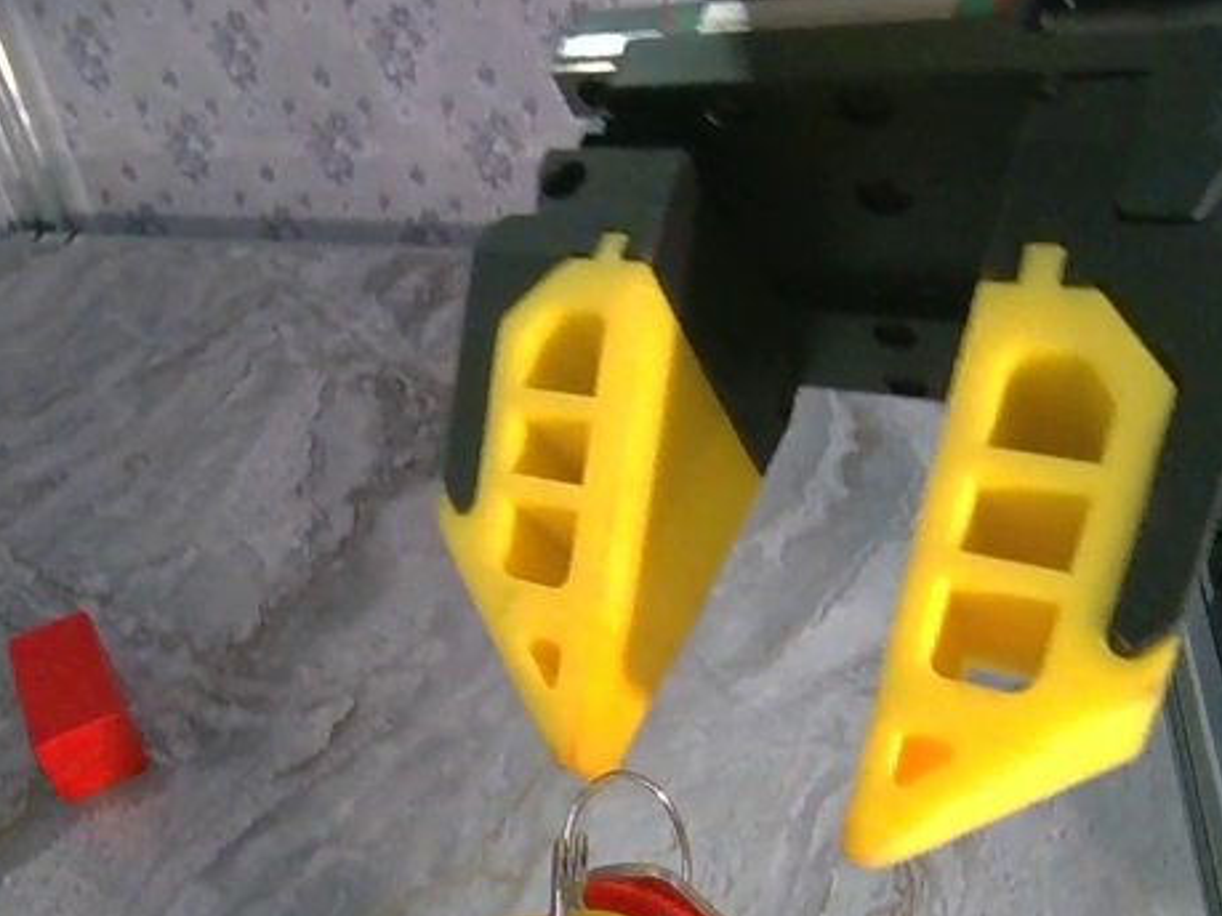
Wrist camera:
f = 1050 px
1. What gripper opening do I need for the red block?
The red block: about 1.2 in.
